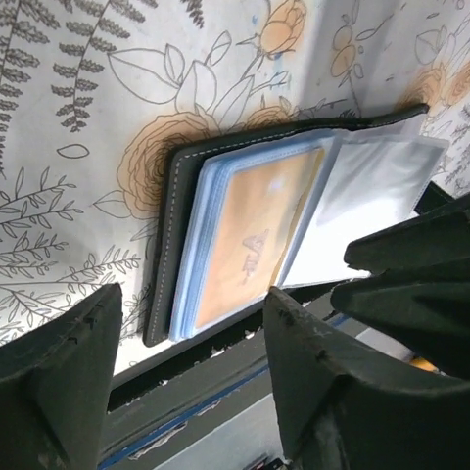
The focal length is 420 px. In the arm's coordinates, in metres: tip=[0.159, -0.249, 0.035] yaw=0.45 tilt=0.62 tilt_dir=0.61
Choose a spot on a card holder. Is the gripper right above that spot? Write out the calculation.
Card holder: at (186, 161)
Where the gripper would land: (159, 257)
Offset right in the picture ~ 0.012 m
Offset up in the picture ~ 0.041 m
Picture right, in the arm's axes = (cos(yaw), sin(yaw)) = (cos(0.45), sin(0.45)) = (0.900, 0.435)
Picture up, in the arm's axes = (-sin(yaw), cos(yaw)) = (-0.435, 0.900)
Move = offset right * picture right + offset up * picture up = 0.012 * (0.900, 0.435) + 0.041 * (-0.435, 0.900) = (-0.007, 0.042) m
Goal = tip + move = (0.159, -0.249) + (-0.007, 0.042) = (0.152, -0.207) m
Distance to move = sqrt((-0.007)**2 + 0.042**2) = 0.043 m
Lined up (within 0.02 m)? 0.043 >= 0.02, so no
